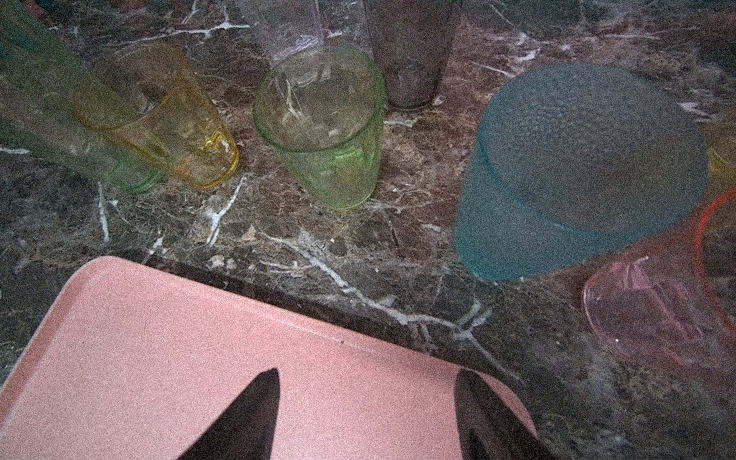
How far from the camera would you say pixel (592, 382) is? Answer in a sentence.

Its depth is about 170 mm.

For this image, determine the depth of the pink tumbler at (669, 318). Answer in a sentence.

It's about 117 mm away.

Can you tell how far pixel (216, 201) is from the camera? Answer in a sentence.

Its depth is about 254 mm.

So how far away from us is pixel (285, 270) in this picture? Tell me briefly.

Depth: 222 mm.

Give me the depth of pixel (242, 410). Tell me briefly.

73 mm, roughly.

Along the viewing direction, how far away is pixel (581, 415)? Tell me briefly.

165 mm from the camera.

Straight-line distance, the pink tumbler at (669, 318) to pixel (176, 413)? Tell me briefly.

roughly 301 mm

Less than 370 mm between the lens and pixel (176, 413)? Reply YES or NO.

YES

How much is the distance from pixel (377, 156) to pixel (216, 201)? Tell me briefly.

Around 170 mm.

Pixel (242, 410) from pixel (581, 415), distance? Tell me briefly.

Somewhere around 205 mm.

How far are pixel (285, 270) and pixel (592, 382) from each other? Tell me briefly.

~233 mm

